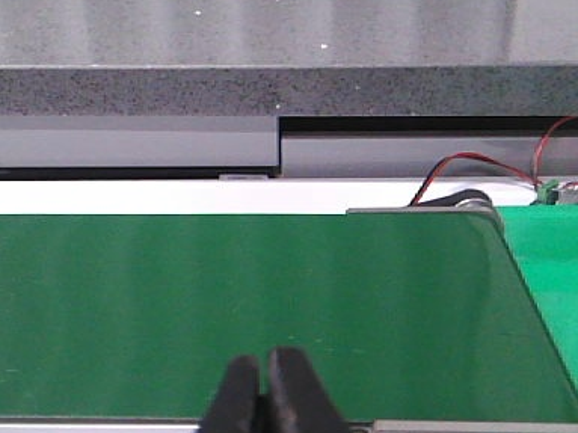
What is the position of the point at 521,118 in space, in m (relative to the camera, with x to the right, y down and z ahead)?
(0.174, -0.074, 0.568)

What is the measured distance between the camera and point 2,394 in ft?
0.898

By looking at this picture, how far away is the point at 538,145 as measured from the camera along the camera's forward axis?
56.4 cm

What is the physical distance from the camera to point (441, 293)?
327 mm

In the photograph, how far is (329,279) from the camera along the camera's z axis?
13.23 inches

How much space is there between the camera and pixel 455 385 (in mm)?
276

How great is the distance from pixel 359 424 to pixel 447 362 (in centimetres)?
4.8

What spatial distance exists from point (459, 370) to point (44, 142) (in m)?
0.405

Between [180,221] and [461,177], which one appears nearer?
[180,221]

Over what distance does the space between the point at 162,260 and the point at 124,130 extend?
24.6 centimetres

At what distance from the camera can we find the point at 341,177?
588 mm

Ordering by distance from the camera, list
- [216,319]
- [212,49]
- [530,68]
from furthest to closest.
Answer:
[212,49]
[530,68]
[216,319]

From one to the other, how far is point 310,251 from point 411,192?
0.219 metres

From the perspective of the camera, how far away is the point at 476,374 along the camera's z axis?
0.920ft

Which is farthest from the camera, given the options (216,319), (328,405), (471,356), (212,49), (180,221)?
(212,49)

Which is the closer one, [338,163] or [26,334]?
[26,334]

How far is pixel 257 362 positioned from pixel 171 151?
0.488 metres

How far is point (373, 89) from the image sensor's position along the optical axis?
531 mm

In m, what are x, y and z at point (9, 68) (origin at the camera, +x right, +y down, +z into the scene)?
(-0.201, -0.107, 0.529)

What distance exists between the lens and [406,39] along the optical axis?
1.892 feet

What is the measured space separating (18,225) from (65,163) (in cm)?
21.5

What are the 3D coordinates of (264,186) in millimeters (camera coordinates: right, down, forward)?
(-19, -23, 568)
